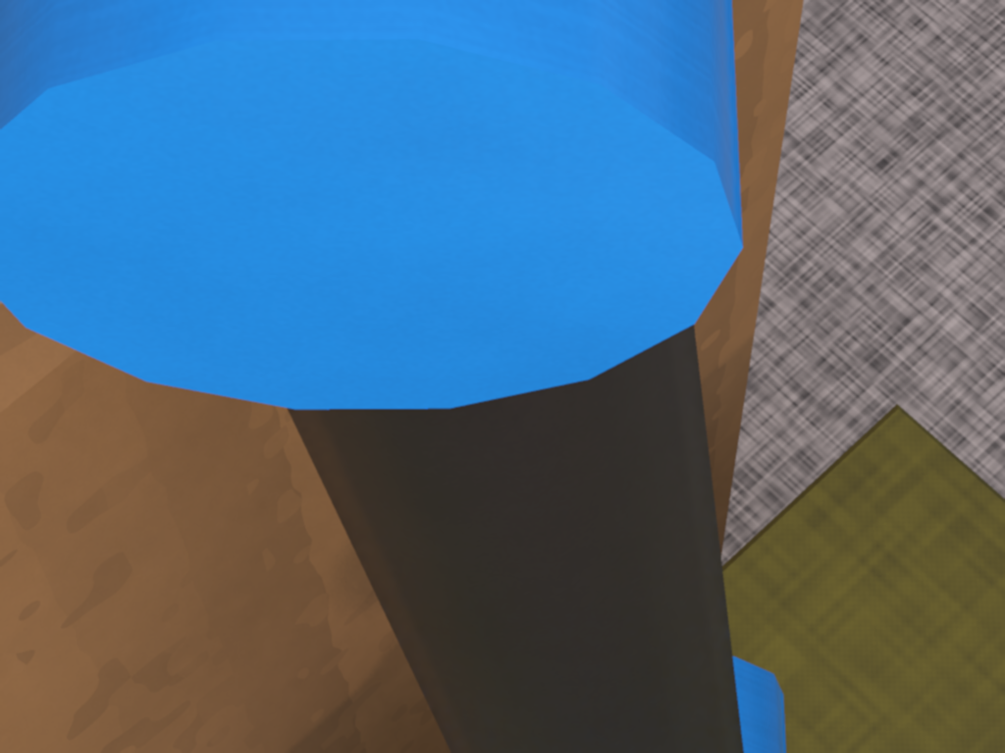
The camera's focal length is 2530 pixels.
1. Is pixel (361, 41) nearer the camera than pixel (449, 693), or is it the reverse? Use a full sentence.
Comparing pixel (361, 41) and pixel (449, 693), the smaller distance from the camera belongs to pixel (361, 41).
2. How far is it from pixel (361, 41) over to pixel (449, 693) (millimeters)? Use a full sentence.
Taking depth into account, pixel (361, 41) and pixel (449, 693) are 223mm apart.
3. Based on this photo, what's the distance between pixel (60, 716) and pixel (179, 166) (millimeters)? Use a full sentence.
From pixel (60, 716) to pixel (179, 166) it is 465mm.
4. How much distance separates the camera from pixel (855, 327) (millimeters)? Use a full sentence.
The distance between the camera and pixel (855, 327) comes out to 1681mm.
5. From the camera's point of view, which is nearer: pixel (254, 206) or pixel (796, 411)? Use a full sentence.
Between pixel (254, 206) and pixel (796, 411), the lens is nearest to pixel (254, 206).
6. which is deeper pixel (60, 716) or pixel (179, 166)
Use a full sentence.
Of pixel (60, 716) and pixel (179, 166), the camera is farther from pixel (60, 716).
